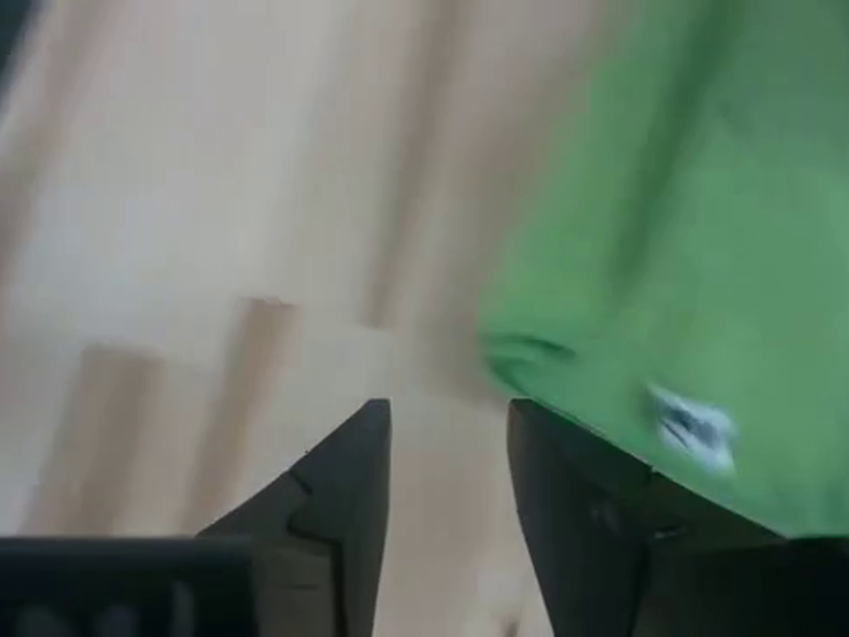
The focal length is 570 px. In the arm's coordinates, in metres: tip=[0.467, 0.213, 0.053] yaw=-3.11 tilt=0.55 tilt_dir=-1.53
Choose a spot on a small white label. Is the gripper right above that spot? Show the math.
Small white label: pixel (697, 427)
Where the gripper would land: (428, 424)
Offset right in the image ~ 0.082 m
Offset up in the image ~ -0.001 m
Image right, in the arm's axes = (cos(yaw), sin(yaw)) = (cos(-3.11), sin(-3.11)) = (-1.000, -0.032)
Image up, in the arm's axes = (-sin(yaw), cos(yaw)) = (0.032, -1.000)
Move = offset right * image right + offset up * image up = 0.082 * (-1.000, -0.032) + (-0.001) * (0.032, -1.000) = (-0.082, -0.002) m
New position = tip + move = (0.467, 0.213) + (-0.082, -0.002) = (0.385, 0.211) m
Distance to move = sqrt((-0.082)**2 + (-0.002)**2) = 0.082 m
Lined up (within 0.02 m)? 0.082 >= 0.02, so no
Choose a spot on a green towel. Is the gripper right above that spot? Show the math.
Green towel: pixel (717, 317)
Where the gripper would land: (428, 424)
Offset right in the image ~ 0.092 m
Offset up in the image ~ 0.034 m
Image right, in the arm's axes = (cos(yaw), sin(yaw)) = (cos(-3.11), sin(-3.11)) = (-1.000, -0.032)
Image up, in the arm's axes = (-sin(yaw), cos(yaw)) = (0.032, -1.000)
Move = offset right * image right + offset up * image up = 0.092 * (-1.000, -0.032) + 0.034 * (0.032, -1.000) = (-0.091, -0.037) m
New position = tip + move = (0.467, 0.213) + (-0.091, -0.037) = (0.376, 0.176) m
Distance to move = sqrt((-0.091)**2 + (-0.037)**2) = 0.098 m
Lined up (within 0.02 m)? 0.098 >= 0.02, so no
